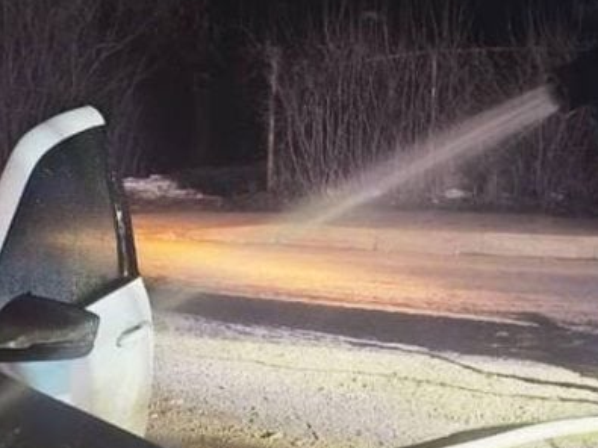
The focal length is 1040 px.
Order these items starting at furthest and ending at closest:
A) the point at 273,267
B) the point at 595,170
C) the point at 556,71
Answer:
the point at 595,170
the point at 273,267
the point at 556,71

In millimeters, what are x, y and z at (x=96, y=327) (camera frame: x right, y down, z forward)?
(-585, 299, 2971)

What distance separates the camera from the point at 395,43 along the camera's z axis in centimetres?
1386

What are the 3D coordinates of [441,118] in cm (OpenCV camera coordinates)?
(179, -132, 1331)

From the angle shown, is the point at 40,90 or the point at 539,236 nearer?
the point at 539,236

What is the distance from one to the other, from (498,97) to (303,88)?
247cm

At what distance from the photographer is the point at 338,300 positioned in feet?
27.6

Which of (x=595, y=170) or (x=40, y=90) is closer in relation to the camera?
(x=595, y=170)

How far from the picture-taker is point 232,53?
17.6m

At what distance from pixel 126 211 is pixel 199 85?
14.1 metres

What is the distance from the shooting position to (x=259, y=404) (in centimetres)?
586

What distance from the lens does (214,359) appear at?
6.69 m

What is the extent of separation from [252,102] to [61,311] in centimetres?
1416

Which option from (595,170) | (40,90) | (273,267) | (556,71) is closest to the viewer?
(556,71)

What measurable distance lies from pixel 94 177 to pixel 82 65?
12.4 m

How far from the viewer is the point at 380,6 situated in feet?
53.6

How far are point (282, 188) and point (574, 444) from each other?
8.45 m

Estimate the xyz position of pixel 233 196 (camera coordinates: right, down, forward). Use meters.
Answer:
(-0.86, -0.36, 13.59)

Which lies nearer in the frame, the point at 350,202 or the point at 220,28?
the point at 350,202

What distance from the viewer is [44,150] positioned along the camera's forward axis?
3.12 metres

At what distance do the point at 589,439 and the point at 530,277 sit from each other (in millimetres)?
4064

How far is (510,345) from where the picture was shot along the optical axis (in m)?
7.14

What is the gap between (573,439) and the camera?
5.40 m
